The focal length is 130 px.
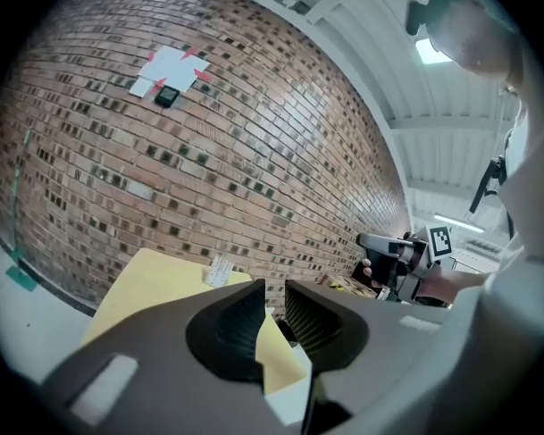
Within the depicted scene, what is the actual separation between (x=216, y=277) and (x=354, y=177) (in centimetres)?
123.8

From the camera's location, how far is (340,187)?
98.3 centimetres

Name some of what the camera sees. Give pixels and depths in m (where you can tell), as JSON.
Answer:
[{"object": "pale holder", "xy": [220, 271], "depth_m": 0.559}, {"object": "table", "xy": [151, 280]}]

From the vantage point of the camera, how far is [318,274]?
1152mm

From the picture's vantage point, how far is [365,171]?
1101 millimetres

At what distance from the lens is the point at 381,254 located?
218 millimetres

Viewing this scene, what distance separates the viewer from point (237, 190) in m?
0.652

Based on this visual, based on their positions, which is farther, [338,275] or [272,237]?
[338,275]

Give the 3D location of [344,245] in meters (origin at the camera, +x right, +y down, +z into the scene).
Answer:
(0.715, 0.275, 1.222)

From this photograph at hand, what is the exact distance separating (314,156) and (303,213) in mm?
376

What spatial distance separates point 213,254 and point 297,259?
0.591 m

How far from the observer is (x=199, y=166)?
545 mm

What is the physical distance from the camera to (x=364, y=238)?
0.229 m

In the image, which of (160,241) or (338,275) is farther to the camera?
(338,275)

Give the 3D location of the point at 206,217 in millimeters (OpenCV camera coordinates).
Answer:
(-317, 0, 618)

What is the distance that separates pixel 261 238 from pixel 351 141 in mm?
1037

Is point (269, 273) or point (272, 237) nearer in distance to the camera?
point (272, 237)

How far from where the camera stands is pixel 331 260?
3.903ft
